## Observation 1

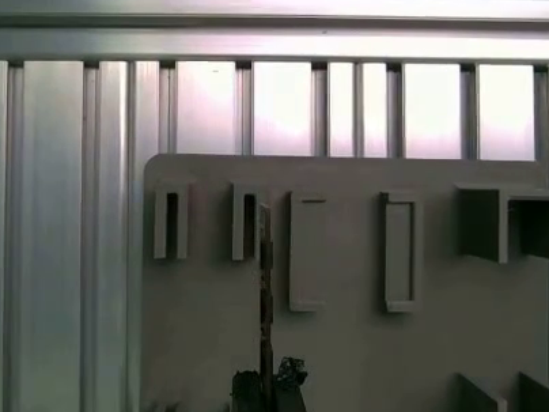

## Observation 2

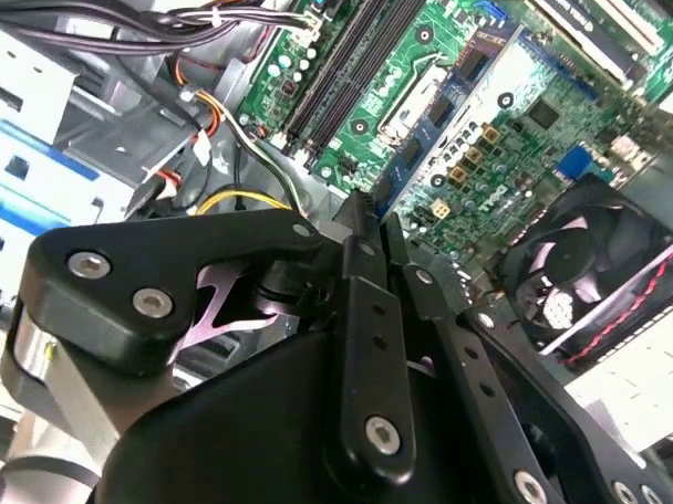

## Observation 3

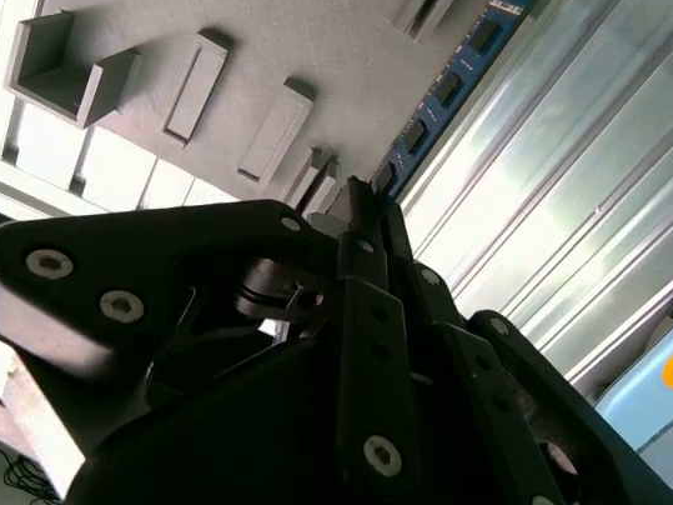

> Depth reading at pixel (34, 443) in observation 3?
Estimated at 7.0 cm.
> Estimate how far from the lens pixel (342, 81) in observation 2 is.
Estimated at 30.2 cm.
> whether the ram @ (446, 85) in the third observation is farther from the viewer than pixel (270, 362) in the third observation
yes
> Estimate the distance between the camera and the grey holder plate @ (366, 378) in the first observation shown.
Somewhere near 28.3 cm.
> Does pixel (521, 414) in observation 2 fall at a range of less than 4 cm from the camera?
no
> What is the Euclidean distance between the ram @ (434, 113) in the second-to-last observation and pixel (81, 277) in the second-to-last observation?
Roughly 12.7 cm in a straight line.
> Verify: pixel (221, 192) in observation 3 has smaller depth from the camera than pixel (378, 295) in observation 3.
no
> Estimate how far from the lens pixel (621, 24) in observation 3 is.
It's 24.1 cm away.
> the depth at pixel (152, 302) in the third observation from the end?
27.1 cm.
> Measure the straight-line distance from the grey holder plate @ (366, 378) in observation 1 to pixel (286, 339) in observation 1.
Straight line: 4.6 cm.
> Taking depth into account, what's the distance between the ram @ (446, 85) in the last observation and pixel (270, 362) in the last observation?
Somewhere around 10.6 cm.
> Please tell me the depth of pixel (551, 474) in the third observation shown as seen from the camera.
The camera is 7.5 cm from pixel (551, 474) in the third observation shown.
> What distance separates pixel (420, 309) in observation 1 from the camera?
Around 28.4 cm.
